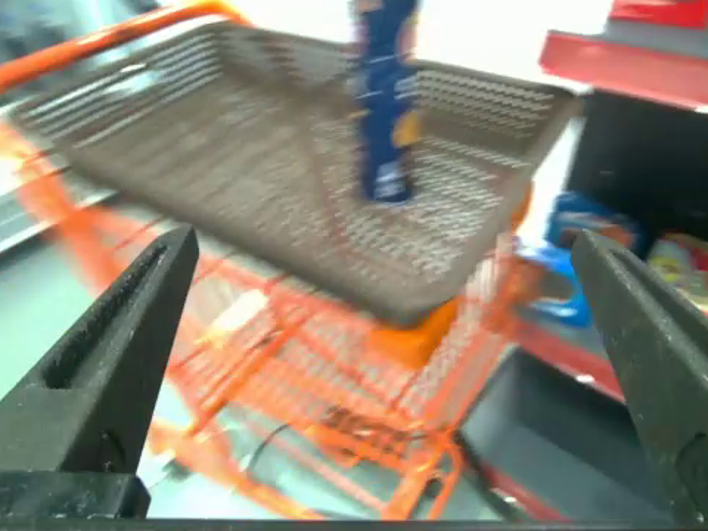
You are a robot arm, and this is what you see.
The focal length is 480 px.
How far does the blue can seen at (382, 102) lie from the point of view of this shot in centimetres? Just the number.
40.8

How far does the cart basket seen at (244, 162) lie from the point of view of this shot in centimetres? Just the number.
55.3

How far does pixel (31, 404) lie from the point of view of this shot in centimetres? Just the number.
7.3

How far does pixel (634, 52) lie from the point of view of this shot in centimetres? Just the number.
45.8

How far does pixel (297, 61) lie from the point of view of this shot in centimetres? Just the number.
63.8

